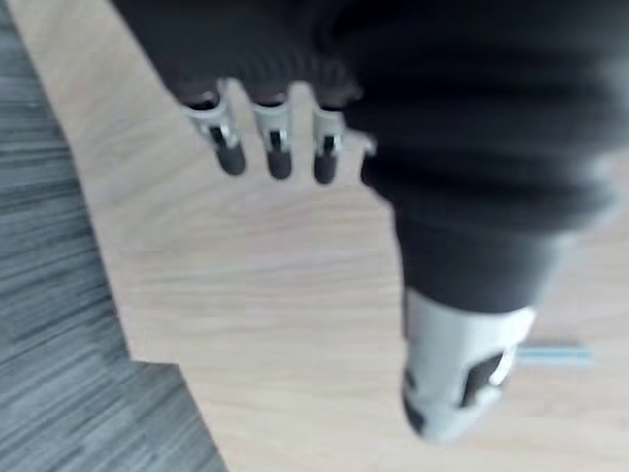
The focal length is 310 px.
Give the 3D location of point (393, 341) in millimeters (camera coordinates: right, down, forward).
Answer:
(99, 132, 388)

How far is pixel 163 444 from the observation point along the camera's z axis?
0.669 meters

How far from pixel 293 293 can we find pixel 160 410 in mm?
493

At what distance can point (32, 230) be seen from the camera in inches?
22.01

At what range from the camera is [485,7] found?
0.116 feet

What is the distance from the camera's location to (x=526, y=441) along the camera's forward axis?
365 millimetres

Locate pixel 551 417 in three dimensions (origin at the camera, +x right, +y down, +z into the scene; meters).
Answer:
(0.267, 0.204, 0.342)

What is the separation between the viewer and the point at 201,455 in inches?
28.87

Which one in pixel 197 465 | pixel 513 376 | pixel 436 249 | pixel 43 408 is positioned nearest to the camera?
pixel 436 249

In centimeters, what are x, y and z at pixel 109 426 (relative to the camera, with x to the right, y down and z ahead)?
(-39.0, 36.3, 59.7)

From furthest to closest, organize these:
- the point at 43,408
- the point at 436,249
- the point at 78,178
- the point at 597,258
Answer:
1. the point at 78,178
2. the point at 43,408
3. the point at 597,258
4. the point at 436,249

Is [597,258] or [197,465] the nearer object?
[597,258]

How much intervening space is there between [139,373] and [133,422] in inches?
3.61

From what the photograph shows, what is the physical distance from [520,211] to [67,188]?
76.2 cm

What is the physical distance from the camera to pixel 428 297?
0.061m

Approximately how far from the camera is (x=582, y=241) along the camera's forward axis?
28.5 centimetres

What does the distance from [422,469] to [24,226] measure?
0.755m

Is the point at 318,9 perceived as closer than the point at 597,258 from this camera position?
Yes

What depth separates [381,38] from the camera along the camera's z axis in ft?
0.145

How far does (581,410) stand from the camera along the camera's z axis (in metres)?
0.325

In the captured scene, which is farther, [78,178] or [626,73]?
[78,178]

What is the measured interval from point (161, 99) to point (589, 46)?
0.489 metres

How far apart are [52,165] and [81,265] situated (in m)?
0.192
